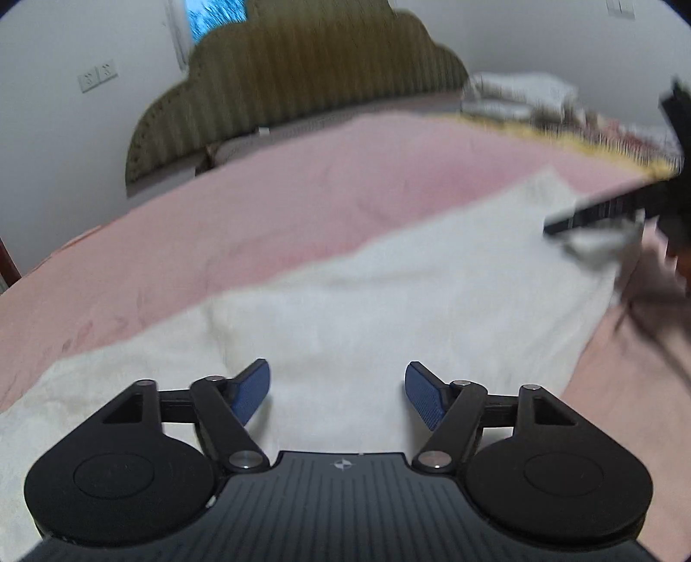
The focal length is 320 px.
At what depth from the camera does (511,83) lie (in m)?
0.743

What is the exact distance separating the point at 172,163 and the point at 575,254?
1.416 m

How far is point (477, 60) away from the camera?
1.706 meters

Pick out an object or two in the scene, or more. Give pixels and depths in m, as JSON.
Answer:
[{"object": "pink bedspread", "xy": [259, 208], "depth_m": 0.385}, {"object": "white pants", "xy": [389, 294], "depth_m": 0.214}]

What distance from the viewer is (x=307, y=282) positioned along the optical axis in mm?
226

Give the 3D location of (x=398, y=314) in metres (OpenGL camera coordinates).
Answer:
(0.035, -0.014, -0.199)

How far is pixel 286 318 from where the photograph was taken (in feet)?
0.666

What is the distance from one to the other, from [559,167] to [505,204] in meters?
0.190

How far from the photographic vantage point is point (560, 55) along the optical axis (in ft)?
3.859

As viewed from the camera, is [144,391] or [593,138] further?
[593,138]

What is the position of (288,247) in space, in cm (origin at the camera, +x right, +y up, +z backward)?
(-4.9, 4.0, -28.9)

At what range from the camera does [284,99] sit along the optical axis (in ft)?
4.161

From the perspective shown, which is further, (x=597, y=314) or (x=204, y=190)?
(x=204, y=190)

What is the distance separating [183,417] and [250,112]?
4.738ft

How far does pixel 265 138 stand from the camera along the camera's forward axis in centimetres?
104.8

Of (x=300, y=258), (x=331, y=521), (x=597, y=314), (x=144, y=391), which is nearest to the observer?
(x=331, y=521)

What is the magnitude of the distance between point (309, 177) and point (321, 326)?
30.8 cm

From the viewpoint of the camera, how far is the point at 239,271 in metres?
0.273
